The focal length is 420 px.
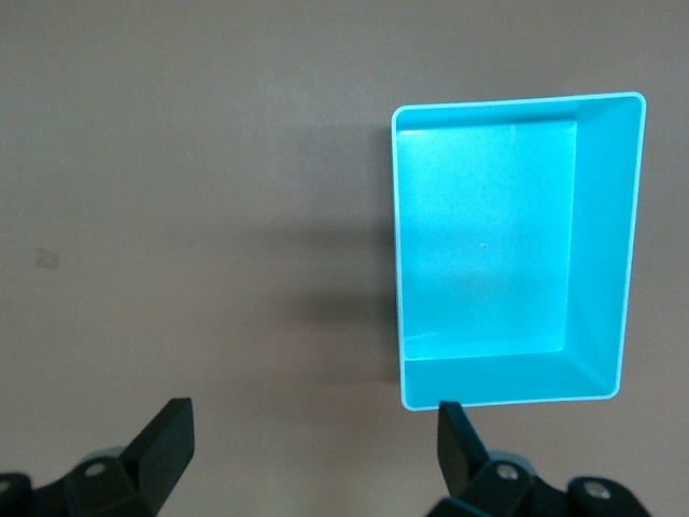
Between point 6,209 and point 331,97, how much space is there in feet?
1.378

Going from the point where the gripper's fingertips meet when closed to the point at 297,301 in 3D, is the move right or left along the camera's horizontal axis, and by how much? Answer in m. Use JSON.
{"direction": "left", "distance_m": 0.053}

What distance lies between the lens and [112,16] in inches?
18.24

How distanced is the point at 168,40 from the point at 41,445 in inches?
22.22

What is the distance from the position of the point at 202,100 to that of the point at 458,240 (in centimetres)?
34.8

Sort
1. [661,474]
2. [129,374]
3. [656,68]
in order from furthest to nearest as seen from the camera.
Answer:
[661,474], [129,374], [656,68]

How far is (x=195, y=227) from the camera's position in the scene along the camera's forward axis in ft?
1.686

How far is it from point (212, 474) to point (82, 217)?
390 millimetres

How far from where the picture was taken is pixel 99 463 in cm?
10.8

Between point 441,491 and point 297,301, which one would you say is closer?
point 297,301

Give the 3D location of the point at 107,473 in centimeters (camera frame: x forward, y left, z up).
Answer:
(10.4, 6.1, -5.4)

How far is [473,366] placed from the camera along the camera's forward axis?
0.530 metres

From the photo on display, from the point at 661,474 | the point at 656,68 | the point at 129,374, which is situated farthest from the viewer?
the point at 661,474

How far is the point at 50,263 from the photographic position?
52.2cm

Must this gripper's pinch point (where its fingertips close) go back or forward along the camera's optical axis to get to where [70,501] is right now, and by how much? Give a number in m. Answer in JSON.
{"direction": "back", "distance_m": 0.067}

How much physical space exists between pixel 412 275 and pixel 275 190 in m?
0.201

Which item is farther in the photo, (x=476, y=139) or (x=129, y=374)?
(x=129, y=374)

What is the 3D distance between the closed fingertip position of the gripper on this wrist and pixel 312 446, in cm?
46.1

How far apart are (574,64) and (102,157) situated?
0.566m

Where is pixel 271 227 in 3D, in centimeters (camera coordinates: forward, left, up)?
(51.5, 9.3, 4.0)

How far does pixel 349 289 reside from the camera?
532 mm

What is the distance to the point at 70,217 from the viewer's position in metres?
0.510

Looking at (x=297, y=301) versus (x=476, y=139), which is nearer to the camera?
(x=476, y=139)

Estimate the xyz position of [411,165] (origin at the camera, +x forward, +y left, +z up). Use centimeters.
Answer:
(50.0, -7.7, 11.4)

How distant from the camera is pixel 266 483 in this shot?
590mm

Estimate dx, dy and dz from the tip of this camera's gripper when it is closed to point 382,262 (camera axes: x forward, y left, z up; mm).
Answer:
(361, -55, 57)

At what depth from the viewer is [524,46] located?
0.473 m
